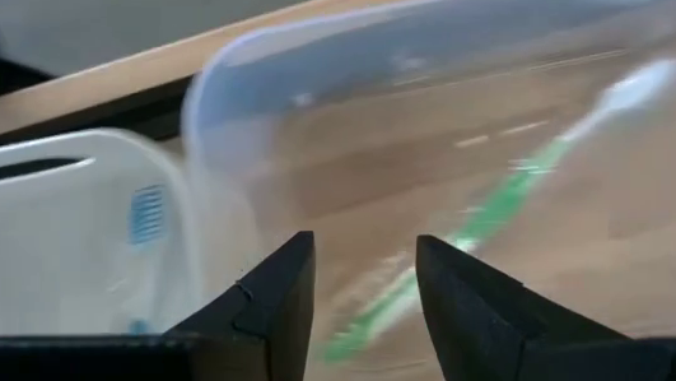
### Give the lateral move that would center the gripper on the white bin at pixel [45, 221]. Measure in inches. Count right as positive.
-5.7

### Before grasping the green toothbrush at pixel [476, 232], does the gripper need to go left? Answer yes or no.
No.

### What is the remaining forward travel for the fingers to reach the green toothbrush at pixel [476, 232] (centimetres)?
6.5

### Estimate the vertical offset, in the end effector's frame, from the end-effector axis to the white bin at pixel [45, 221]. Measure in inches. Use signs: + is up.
-1.1

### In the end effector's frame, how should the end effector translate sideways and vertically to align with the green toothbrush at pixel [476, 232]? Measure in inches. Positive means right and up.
(2.2, -1.1)

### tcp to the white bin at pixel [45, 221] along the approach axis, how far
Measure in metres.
0.077

